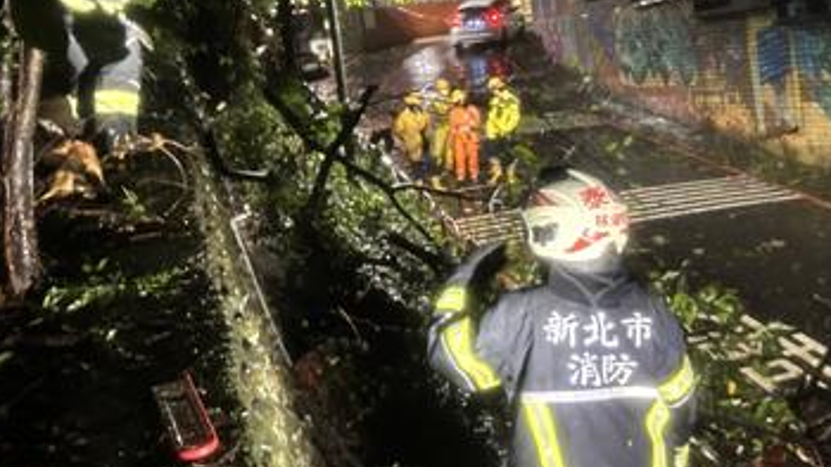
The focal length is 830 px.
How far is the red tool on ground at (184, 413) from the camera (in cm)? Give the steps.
Edges: (171, 381), (204, 462)
True size ≈ 30.8 cm
Apparent size = √((204 − 171)² + (462 − 381)²) = 87 px
Distance from the camera = focal length × true size ÷ apparent size = 830 × 30.8 ÷ 87 = 293.8 cm
